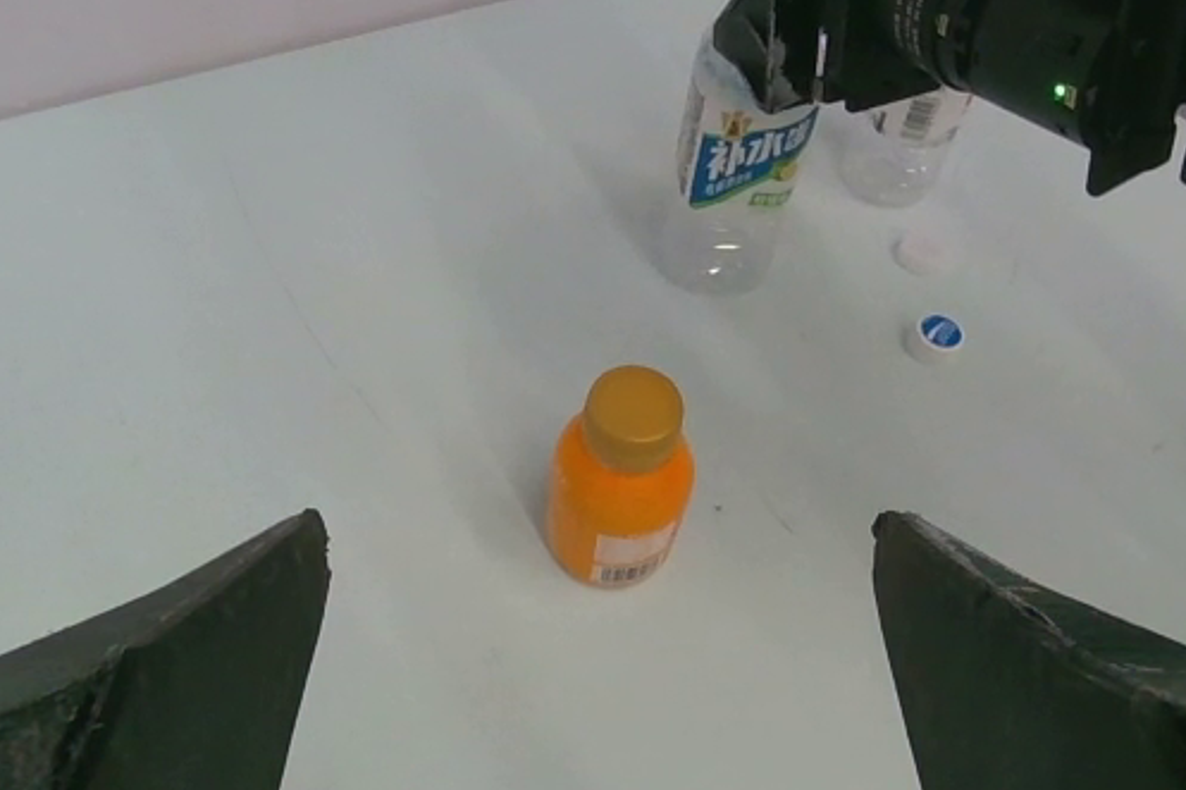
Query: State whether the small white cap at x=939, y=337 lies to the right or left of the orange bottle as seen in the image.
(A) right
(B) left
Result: A
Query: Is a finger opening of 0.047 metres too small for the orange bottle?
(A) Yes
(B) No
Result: A
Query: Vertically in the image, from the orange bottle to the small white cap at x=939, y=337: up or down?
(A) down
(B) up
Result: B
